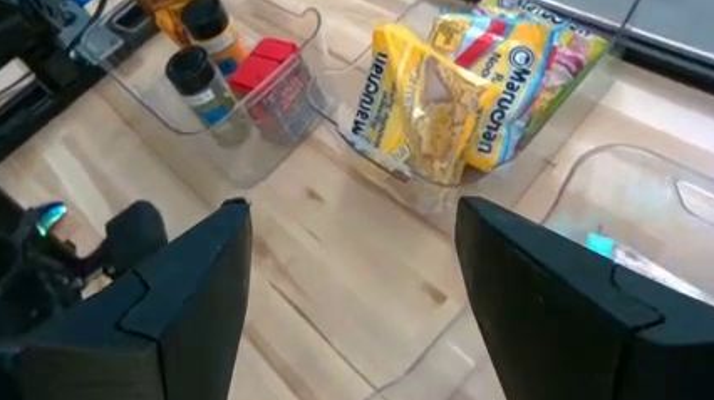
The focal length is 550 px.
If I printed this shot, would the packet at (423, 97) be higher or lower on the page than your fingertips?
The packet at (423, 97) is higher in the shot.
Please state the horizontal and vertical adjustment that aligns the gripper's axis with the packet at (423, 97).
Go 0.071 meters to the right and 0.063 meters down.
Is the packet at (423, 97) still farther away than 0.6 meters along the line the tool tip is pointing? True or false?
false
